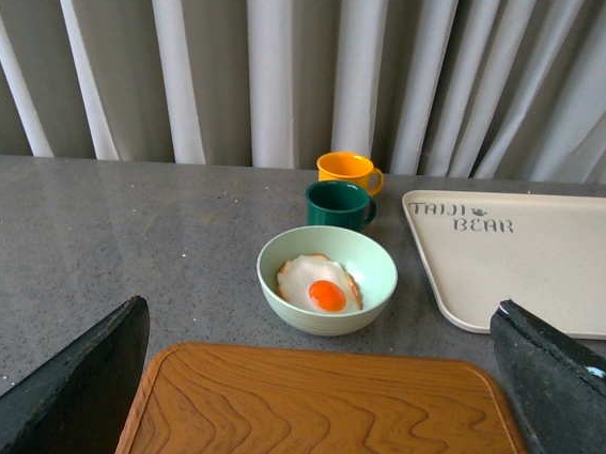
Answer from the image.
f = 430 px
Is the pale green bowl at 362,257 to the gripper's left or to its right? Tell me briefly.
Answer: The pale green bowl lies to the gripper's right.
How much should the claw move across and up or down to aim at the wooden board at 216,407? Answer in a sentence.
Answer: Aiming the tool tip at the wooden board at 216,407 without moving forward requires 56 mm to the left and 212 mm down.
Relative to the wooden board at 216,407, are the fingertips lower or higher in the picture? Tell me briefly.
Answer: The fingertips are higher in the picture.
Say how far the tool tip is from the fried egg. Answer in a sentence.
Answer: The straight-line distance between the gripper tips and the fried egg is 320 mm.
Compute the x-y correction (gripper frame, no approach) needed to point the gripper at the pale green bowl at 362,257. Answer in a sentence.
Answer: Move the gripper 79 mm to the right and 185 mm down.
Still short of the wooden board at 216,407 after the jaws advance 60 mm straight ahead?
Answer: Yes.
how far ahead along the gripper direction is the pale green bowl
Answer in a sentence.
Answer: In the pointing direction, the distance still to close between the jaws and the pale green bowl is 287 mm.
